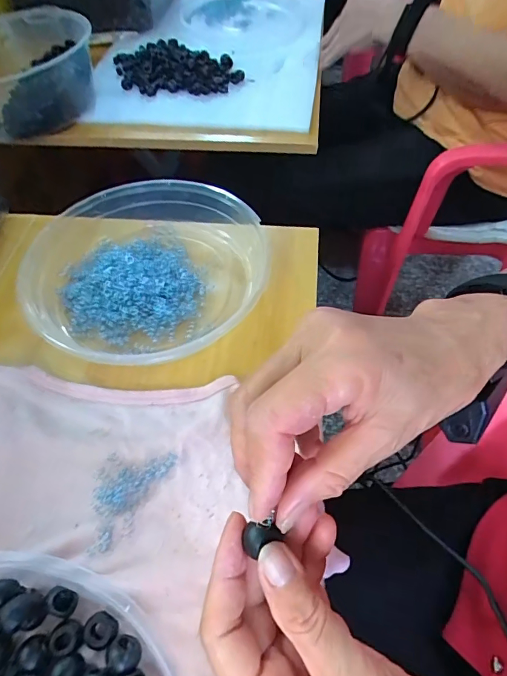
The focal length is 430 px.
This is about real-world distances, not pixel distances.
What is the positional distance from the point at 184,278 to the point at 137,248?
52mm

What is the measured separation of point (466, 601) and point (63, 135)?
0.719 m

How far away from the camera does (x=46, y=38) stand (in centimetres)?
66.6

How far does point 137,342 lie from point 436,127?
55.7cm

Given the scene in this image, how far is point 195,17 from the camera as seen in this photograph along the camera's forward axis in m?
0.799

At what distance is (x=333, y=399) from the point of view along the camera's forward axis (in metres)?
0.165

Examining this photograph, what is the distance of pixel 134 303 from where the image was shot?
361 mm

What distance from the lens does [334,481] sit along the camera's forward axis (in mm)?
178

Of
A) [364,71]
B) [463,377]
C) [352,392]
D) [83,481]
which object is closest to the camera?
[352,392]

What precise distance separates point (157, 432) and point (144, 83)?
581mm

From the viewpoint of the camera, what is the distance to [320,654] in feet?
0.544

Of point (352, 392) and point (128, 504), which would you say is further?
point (128, 504)

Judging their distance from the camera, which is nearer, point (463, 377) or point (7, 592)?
point (463, 377)

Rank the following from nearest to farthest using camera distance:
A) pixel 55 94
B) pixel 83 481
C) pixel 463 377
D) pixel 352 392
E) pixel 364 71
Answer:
pixel 352 392 < pixel 463 377 < pixel 83 481 < pixel 55 94 < pixel 364 71

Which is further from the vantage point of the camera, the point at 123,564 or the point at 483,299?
the point at 123,564

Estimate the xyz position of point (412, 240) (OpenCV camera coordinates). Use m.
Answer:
(0.265, -0.161, 0.717)

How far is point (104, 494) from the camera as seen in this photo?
0.283 m

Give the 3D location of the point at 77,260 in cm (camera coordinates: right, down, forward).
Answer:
(-16.8, -7.4, 41.0)

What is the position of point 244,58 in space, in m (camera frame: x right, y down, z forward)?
(-0.014, -0.448, 0.691)

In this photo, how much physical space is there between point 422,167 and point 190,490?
0.587m

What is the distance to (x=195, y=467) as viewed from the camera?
0.976 ft

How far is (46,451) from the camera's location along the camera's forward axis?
0.305m

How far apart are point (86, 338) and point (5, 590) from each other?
7.19 inches
